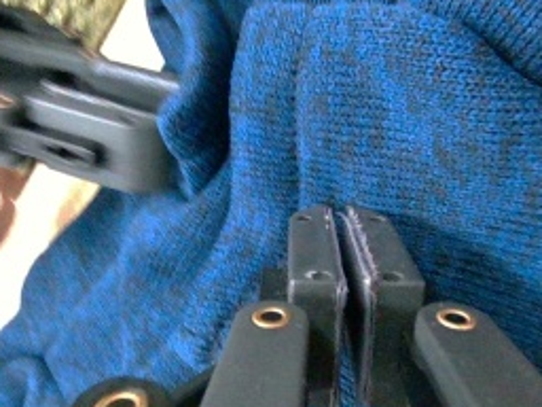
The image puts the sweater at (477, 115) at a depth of 0.103 m.
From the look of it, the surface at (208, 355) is 0.128 m from the camera.
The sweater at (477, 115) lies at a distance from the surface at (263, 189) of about 0.054 m.
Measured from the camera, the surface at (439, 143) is 0.101 m away.
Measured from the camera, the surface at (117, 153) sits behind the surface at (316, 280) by 0.052 m.
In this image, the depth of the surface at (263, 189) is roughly 0.120 m.
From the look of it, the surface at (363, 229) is 0.090 m from the camera.
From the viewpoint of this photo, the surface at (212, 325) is 0.127 m away.
